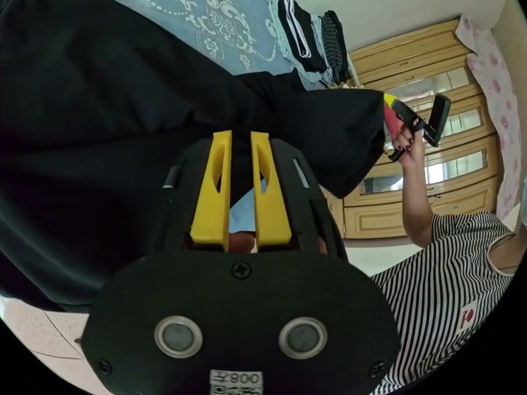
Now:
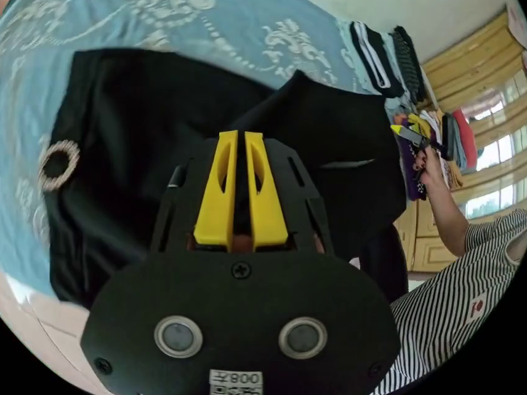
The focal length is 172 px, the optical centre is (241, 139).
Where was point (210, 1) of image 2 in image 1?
out of view
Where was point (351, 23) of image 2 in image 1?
out of view
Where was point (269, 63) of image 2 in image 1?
[180, 9]
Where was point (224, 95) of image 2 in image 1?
[119, 24]
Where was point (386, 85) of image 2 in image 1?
[308, 56]
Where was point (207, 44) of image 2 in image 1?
out of view
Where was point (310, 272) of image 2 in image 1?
on the gripper
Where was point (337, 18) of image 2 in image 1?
out of view
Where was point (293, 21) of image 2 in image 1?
out of view
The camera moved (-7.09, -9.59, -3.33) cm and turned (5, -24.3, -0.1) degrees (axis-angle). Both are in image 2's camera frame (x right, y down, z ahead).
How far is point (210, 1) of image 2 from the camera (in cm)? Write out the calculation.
Match in image 1: out of view, so can't triangulate
Depth ≈ 44.9 cm
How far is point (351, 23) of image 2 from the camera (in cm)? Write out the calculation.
Match in image 1: out of view, so can't triangulate
Depth ≈ 72.0 cm
